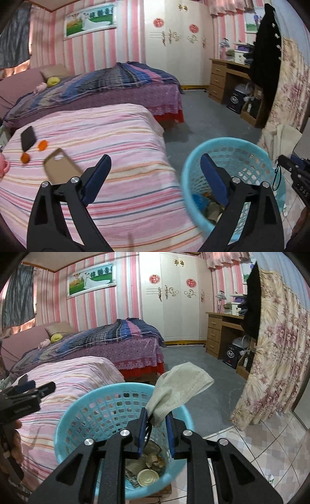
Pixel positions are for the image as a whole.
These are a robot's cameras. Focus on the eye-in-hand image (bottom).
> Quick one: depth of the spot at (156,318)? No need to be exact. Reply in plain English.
The distance from the camera to the spot at (156,318) comes out to 207 centimeters.
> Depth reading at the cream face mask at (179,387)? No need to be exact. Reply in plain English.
In this image, the depth of the cream face mask at (179,387) is roughly 10 centimeters.
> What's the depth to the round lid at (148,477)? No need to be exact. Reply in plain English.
The distance from the camera to the round lid at (148,477) comes out to 24 centimeters.
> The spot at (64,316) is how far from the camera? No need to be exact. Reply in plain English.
In camera coordinates, the spot at (64,316) has a depth of 206 centimeters.
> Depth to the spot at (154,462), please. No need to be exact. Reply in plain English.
The depth of the spot at (154,462) is 29 centimeters.
